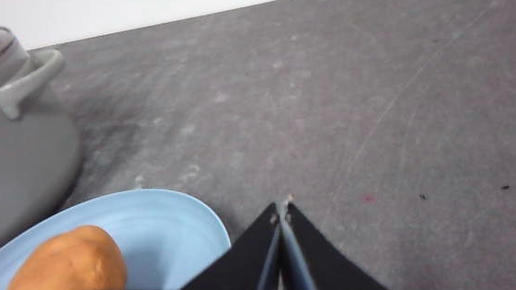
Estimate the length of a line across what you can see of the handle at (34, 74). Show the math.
True span: about 6.1 cm
Endpoints: (1, 108), (59, 51)
Span in pixels = sqrt((59 - 1)^2 + (108 - 51)^2) = 81 px
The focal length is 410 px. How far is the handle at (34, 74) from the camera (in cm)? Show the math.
Depth = focal length * true span / span in pixels = 410 * 6.1 / 81 = 30.9 cm
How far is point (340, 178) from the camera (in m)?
0.321
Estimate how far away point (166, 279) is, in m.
0.274
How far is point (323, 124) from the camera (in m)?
0.386
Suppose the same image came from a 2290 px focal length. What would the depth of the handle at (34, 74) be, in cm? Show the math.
Depth = focal length * true span / span in pixels = 2290 * 6.1 / 81 = 172.5 cm
